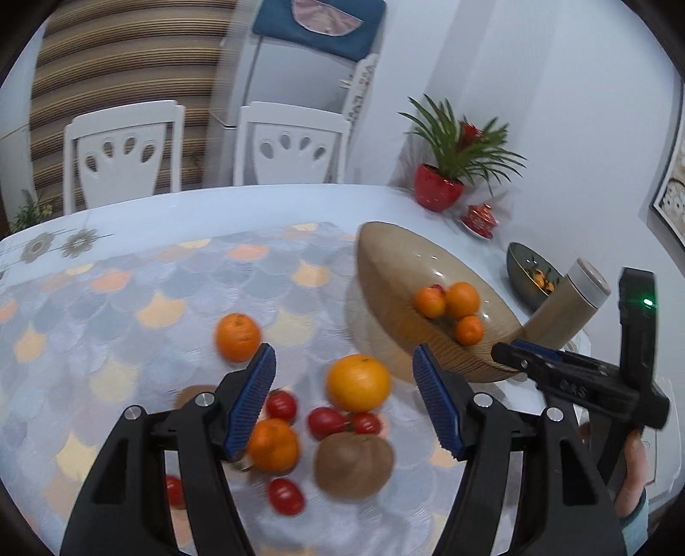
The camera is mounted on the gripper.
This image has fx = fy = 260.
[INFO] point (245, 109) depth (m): 0.562
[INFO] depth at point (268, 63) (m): 0.725
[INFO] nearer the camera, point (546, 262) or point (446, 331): point (446, 331)
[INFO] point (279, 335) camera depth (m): 0.263
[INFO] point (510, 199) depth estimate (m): 0.648
